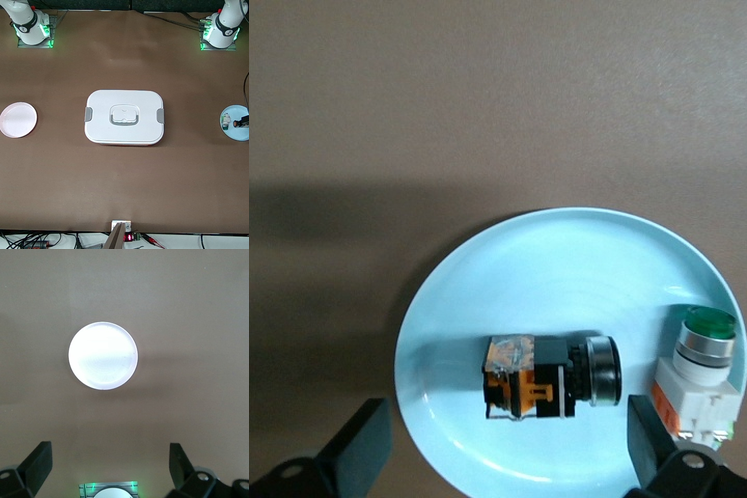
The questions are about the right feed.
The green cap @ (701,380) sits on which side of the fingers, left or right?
right
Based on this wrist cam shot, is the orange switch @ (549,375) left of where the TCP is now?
nope
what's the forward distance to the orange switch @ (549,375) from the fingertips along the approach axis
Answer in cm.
2.6 centimetres
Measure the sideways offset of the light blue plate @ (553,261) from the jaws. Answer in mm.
right 19 millimetres
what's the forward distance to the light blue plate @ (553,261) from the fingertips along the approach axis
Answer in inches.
1.9 inches
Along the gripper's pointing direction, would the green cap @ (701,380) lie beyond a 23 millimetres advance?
yep
